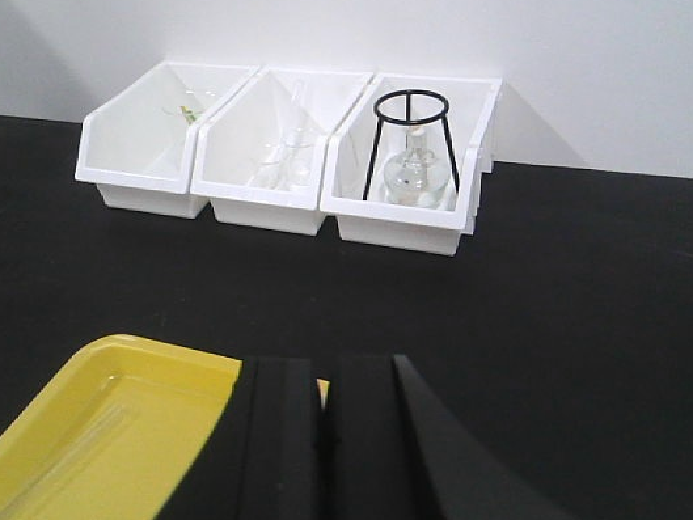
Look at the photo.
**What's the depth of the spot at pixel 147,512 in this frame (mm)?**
479 millimetres

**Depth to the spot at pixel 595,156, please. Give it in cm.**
79.7 centimetres

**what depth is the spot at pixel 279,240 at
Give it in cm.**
73.5 centimetres

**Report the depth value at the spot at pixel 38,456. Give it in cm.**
51.6 centimetres

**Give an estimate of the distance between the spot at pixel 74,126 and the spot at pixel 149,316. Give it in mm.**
510 millimetres

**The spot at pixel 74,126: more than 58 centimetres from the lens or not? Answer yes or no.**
yes

